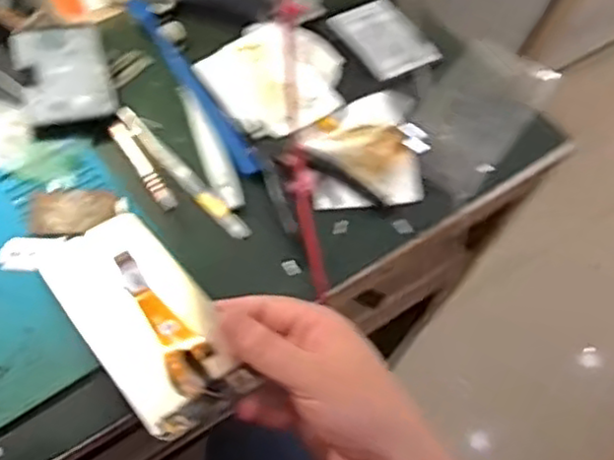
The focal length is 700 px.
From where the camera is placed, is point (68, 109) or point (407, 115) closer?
point (68, 109)

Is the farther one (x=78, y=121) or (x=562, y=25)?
(x=562, y=25)

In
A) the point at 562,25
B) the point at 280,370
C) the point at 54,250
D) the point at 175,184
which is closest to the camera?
the point at 280,370

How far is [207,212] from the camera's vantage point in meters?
0.492

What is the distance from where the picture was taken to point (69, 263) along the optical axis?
44.2cm

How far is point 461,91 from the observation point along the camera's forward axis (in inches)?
22.90

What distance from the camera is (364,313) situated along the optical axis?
0.639m

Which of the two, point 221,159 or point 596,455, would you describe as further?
point 596,455

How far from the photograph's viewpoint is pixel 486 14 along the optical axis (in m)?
1.315

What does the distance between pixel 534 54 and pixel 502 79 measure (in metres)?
0.771

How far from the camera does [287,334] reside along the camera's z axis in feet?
1.366

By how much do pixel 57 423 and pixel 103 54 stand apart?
28.3 cm

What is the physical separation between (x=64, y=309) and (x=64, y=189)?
0.322 feet

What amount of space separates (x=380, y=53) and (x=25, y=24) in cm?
28.5

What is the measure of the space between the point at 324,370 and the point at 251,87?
248 mm

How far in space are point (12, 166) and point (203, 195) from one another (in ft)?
0.456

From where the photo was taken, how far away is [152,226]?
1.532 feet

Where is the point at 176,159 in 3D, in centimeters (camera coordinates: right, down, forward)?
(-9.8, -5.3, 51.0)

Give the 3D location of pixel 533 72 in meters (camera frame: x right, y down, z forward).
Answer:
(0.181, -0.130, 0.620)

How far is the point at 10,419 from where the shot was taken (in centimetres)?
38.9

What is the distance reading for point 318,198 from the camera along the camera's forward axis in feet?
1.651

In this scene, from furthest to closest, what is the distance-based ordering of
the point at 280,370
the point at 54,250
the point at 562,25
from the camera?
the point at 562,25
the point at 54,250
the point at 280,370

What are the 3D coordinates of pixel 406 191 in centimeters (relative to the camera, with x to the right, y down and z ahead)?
(6.7, -2.8, 51.8)
